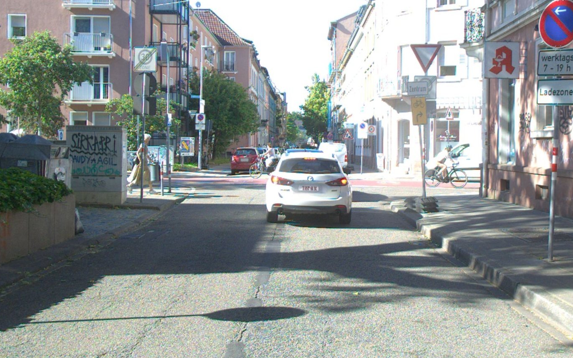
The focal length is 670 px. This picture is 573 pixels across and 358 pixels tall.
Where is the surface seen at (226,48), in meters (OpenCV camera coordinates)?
(-6.80, -14.20, 77.05)

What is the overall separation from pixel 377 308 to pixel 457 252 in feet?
13.8

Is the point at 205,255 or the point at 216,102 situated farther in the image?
the point at 216,102

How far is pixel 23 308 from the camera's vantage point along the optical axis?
690 centimetres

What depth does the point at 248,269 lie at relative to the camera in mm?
8860

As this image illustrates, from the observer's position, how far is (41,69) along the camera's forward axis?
32670 mm

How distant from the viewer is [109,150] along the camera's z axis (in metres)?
17.1

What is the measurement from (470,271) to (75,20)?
1487 inches

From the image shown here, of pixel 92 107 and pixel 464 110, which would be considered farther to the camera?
pixel 92 107

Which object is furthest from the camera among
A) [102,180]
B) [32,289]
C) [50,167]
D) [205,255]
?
[102,180]

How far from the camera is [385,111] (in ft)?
138

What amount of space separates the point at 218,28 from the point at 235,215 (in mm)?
65829

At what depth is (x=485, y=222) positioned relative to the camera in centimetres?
1283

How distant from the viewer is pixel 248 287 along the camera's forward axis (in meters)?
7.77

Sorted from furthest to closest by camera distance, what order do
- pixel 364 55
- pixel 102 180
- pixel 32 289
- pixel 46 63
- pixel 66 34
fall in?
pixel 364 55 → pixel 66 34 → pixel 46 63 → pixel 102 180 → pixel 32 289

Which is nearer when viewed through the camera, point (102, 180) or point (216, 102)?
point (102, 180)

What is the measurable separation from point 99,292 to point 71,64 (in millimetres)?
28054

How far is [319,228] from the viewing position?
13.5 meters

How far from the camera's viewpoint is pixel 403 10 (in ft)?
124

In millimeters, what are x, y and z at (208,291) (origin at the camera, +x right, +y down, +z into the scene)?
(-855, 1173, 7530)

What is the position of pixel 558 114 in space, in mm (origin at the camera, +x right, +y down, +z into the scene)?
(5614, -1262, 13628)

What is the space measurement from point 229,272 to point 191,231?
4455mm

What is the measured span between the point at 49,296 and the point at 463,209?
417 inches
